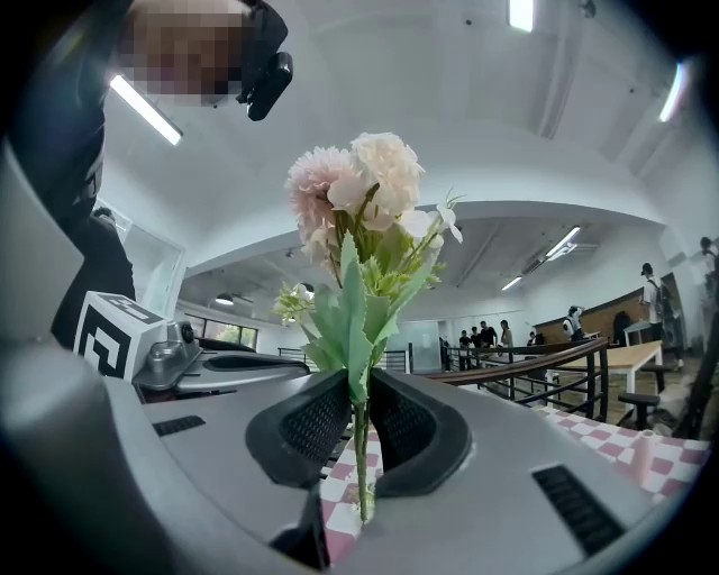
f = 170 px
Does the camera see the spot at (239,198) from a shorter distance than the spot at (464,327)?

Yes.

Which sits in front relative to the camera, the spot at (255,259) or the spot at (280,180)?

The spot at (280,180) is closer.

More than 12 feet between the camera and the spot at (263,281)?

Yes.

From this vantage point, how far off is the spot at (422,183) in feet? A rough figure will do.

4 feet or so.

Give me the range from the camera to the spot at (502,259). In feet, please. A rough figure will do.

The spot at (502,259) sits about 12 feet away.

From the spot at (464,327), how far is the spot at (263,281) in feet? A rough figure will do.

Just about 21 feet.

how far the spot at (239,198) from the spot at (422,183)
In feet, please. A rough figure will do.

approx 8 feet

